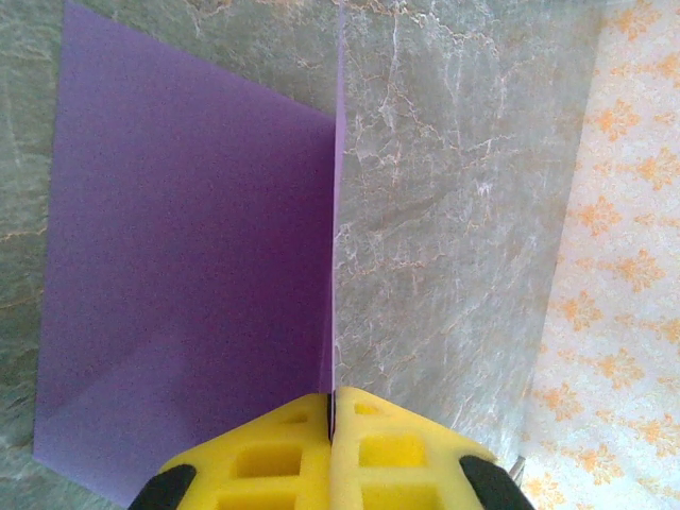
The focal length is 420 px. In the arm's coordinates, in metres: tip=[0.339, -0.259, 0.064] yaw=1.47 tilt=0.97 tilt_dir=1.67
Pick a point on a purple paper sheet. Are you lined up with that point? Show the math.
Purple paper sheet: pixel (187, 318)
Going straight down, the gripper lands at: (213, 354)
Error right in the picture ~ -0.006 m
Error up in the picture ~ 0.013 m
Picture right, in the arm's axes = (cos(yaw), sin(yaw)) = (cos(1.47), sin(1.47)) = (0.101, 0.995)
Picture up, in the arm's axes = (-sin(yaw), cos(yaw)) = (-0.995, 0.101)
Move = error right * picture right + error up * picture up = -0.006 * (0.101, 0.995) + 0.013 * (-0.995, 0.101) = (-0.014, -0.005) m
New position = tip + move = (0.339, -0.259) + (-0.014, -0.005) = (0.325, -0.264) m
Length of the move = sqrt((-0.014)**2 + (-0.005)**2) = 0.015 m
Lined up (within 0.02 m)? 0.015 < 0.02, so yes
